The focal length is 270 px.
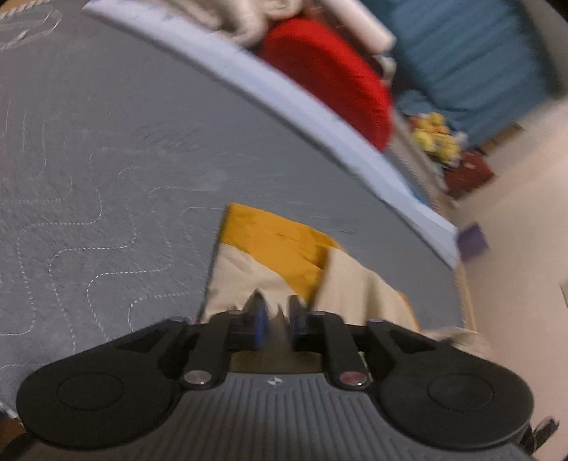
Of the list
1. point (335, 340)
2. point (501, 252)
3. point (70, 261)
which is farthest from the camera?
point (501, 252)

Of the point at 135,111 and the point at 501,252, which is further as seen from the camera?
the point at 501,252

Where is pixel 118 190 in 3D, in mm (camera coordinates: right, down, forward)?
(-207, -62, 296)

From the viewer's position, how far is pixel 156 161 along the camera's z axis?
35.3 cm

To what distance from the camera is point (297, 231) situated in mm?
437

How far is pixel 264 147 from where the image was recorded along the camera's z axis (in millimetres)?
542

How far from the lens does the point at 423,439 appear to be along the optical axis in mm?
35

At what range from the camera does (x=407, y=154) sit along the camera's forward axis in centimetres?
137.4

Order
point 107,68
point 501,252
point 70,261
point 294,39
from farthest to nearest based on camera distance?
point 501,252
point 294,39
point 107,68
point 70,261

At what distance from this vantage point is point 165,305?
283mm

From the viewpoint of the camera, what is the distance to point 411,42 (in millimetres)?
1320

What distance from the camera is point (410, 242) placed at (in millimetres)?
896

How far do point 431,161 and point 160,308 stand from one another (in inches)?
66.93

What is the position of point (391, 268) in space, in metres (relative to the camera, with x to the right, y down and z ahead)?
(0.324, 0.088, 0.696)

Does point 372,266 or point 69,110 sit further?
point 372,266

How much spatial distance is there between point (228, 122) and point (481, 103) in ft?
7.38

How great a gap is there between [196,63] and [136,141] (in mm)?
334

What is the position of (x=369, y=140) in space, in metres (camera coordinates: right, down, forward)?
(0.325, -0.346, 0.848)

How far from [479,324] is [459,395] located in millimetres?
1738

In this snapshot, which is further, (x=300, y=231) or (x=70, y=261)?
(x=300, y=231)

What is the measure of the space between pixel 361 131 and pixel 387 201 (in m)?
0.26

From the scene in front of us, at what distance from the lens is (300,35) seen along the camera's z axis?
1.967 feet

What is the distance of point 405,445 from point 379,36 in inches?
38.53
